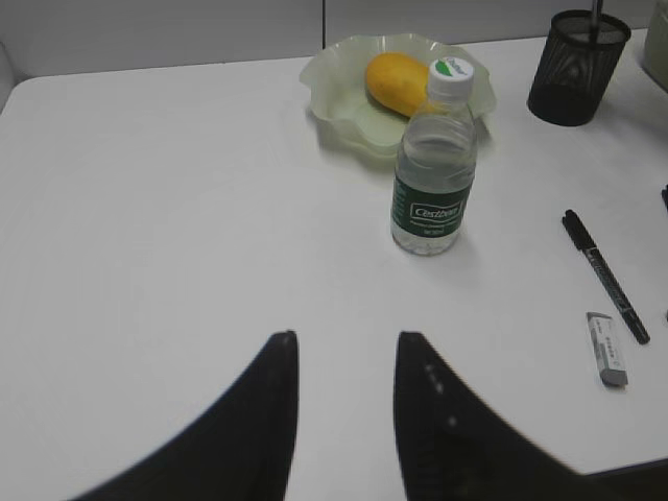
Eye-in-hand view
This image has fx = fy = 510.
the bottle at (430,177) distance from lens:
38.9 centimetres.
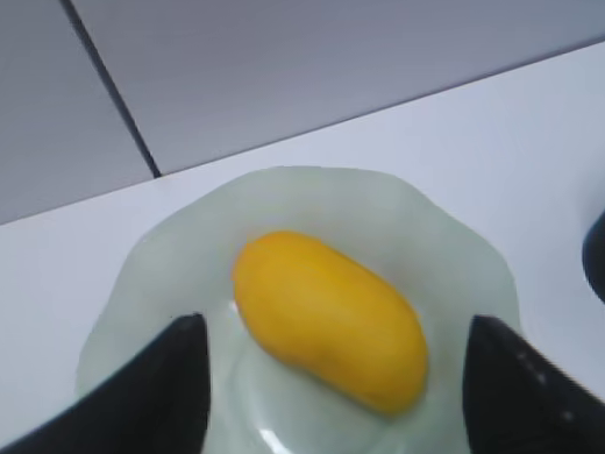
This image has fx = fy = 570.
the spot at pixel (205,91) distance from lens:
32.1 centimetres.
